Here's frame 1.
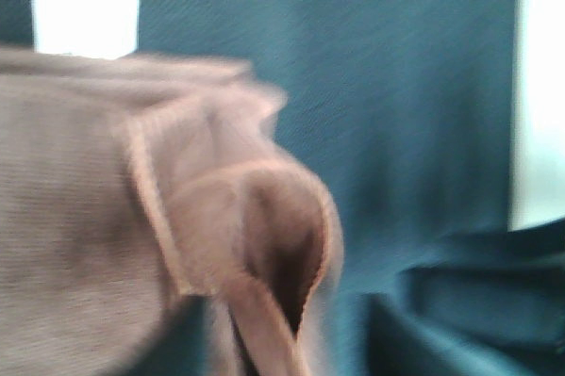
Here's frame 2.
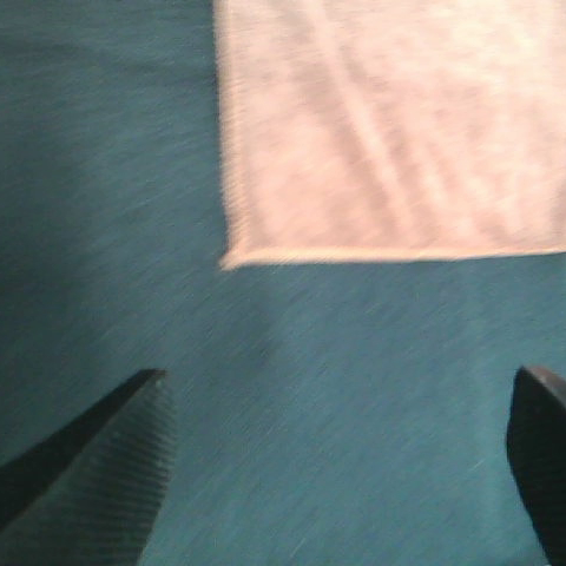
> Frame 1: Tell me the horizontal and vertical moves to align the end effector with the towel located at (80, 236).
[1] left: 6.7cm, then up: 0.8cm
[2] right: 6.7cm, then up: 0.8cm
[1] left: 6.7cm, then up: 0.8cm
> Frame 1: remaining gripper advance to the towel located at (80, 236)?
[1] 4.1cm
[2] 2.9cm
[1] 4.1cm
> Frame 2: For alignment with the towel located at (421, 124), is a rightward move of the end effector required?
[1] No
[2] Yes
[2] Yes
